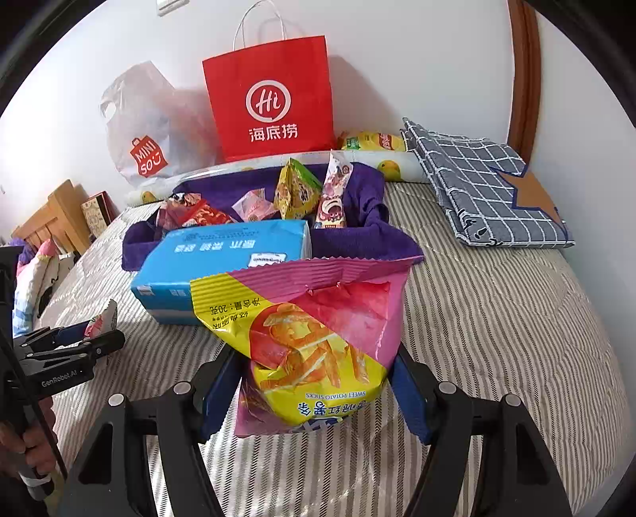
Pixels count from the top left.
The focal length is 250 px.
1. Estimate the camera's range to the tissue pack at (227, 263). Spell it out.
eighteen centimetres
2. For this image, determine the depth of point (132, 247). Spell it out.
twenty-six centimetres
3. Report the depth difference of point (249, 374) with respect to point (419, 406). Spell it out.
three centimetres
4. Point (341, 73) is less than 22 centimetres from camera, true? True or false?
false
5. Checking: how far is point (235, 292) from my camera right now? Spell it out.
nine centimetres
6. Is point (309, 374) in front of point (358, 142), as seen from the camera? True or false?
true
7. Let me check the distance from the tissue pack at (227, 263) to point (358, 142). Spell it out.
forty centimetres
